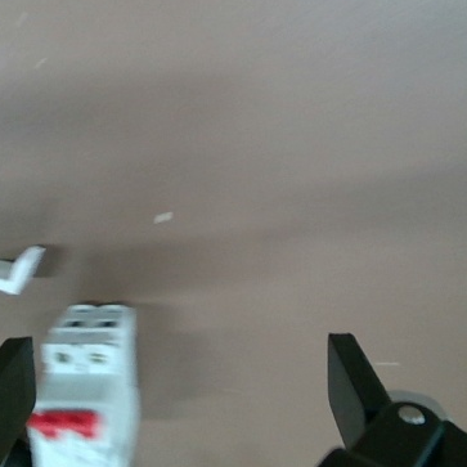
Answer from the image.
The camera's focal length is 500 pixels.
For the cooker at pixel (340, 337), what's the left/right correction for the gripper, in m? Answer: I can't tell, because I don't see any cooker.
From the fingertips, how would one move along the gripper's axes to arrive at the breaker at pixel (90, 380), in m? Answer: Left by 0.049 m, then down by 0.055 m, then forward by 0.073 m.
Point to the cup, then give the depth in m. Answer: I can't spot any cup.
